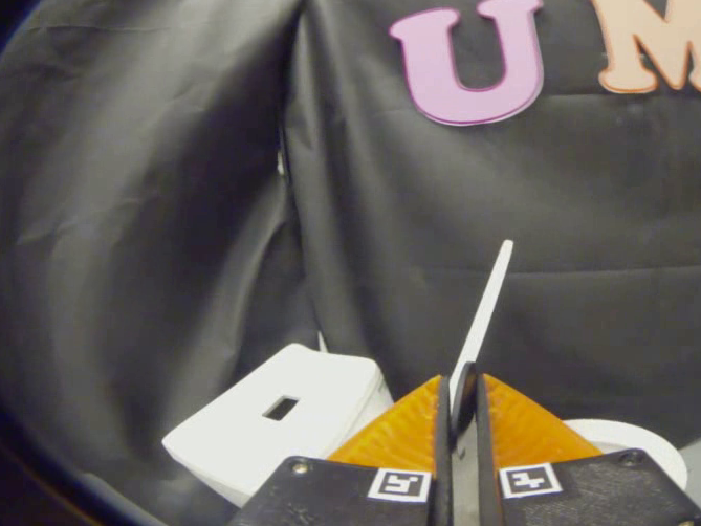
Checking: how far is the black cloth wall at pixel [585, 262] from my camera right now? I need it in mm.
460 millimetres, roughly.
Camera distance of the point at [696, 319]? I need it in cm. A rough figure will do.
About 36 centimetres.
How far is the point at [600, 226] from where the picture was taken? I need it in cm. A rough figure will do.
43 centimetres or so.
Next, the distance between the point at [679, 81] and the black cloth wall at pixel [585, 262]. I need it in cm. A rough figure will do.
roughly 45 centimetres
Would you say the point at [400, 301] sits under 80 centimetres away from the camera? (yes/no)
yes
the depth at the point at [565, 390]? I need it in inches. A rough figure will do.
It's about 20 inches away.
